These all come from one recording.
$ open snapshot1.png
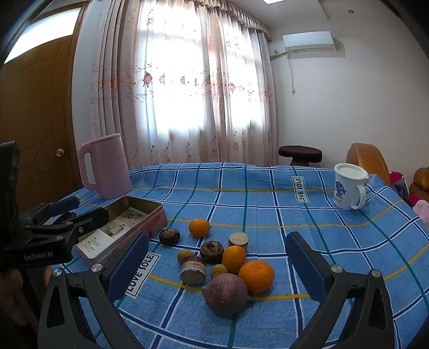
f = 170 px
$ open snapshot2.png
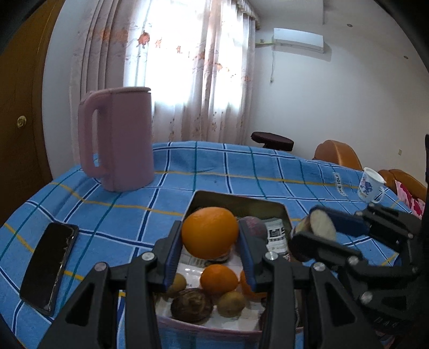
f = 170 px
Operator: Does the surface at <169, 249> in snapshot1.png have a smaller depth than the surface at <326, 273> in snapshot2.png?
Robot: No.
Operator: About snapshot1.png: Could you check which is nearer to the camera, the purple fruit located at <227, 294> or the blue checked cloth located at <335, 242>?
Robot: purple fruit
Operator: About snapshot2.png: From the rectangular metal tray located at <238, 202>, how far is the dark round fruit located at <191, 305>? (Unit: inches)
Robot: 6.9
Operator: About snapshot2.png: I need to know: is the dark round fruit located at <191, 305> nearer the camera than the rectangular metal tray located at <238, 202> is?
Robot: Yes.
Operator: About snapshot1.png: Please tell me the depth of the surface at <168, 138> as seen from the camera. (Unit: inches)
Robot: 50.4
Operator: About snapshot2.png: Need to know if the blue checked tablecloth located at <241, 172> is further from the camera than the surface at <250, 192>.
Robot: Yes.
